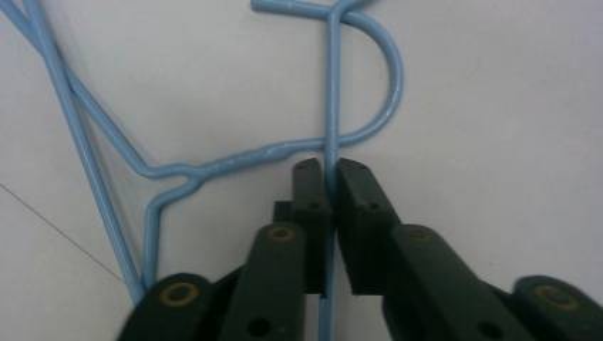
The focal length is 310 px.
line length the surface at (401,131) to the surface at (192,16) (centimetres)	9
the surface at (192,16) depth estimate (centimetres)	11
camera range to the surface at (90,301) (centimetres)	12
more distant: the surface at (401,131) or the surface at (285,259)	surface at (401,131)
